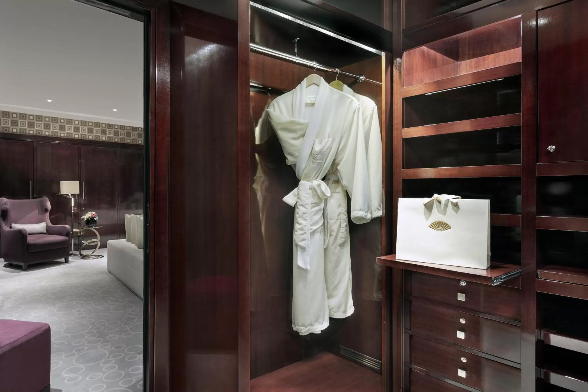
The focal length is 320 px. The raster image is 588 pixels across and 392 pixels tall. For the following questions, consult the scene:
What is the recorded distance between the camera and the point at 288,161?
5.97 ft

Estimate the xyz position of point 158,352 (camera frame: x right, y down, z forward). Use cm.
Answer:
(-57, 66, 135)

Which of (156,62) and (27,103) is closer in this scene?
(156,62)

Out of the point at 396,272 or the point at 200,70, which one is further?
the point at 396,272

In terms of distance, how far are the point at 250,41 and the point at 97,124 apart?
441cm

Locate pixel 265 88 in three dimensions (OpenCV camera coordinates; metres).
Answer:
(-0.17, -0.64, 1.90)

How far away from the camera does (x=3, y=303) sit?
2295 mm

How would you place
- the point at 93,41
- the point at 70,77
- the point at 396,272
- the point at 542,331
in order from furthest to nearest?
the point at 70,77
the point at 93,41
the point at 396,272
the point at 542,331

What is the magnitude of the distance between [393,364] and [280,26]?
204 cm

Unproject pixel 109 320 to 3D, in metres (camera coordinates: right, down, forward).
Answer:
(-1.53, 1.04, 2.67)

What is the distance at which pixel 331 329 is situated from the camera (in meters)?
2.13

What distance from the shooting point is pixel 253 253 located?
187 centimetres

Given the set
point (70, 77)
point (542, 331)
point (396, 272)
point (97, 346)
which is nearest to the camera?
point (542, 331)

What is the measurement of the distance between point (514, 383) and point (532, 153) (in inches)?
38.8

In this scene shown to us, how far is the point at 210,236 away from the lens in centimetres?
146

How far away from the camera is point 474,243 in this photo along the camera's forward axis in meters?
1.37

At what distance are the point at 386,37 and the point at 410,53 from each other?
0.16m

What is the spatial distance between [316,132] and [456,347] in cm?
129

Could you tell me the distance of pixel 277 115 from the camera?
1757 millimetres

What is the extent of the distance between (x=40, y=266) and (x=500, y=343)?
143 inches

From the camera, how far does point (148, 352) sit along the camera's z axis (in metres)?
1.33

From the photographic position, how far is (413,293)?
1.75 metres

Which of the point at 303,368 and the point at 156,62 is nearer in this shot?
the point at 156,62
